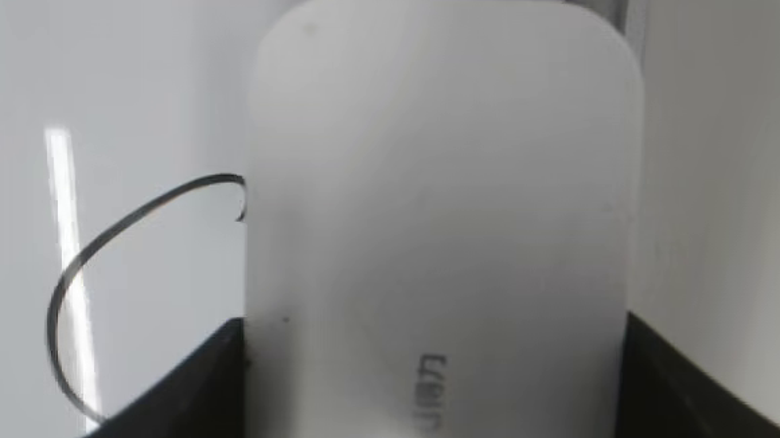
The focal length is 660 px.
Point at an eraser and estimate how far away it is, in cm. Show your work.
Position in the image: (437, 258)
Edge pixels: (246, 277), (625, 291)
Span in the image = √((625 - 246)² + (291 - 277)²) = 379 px
True span ≈ 5.9 cm
Distance from the camera = focal length × true span / span in the image = 660 × 5.9 / 379 = 10.3 cm
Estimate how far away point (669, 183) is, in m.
0.17
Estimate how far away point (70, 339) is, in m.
0.19
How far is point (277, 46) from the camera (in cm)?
9.9
